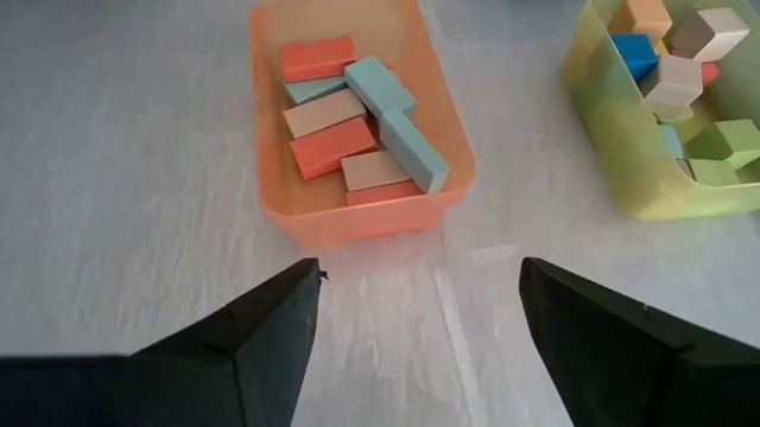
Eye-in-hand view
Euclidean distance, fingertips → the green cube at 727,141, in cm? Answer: 31.6
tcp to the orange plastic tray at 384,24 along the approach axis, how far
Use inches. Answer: 9.8
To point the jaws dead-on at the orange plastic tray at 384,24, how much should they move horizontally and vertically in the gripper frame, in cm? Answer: left 0.7, then up 9.0
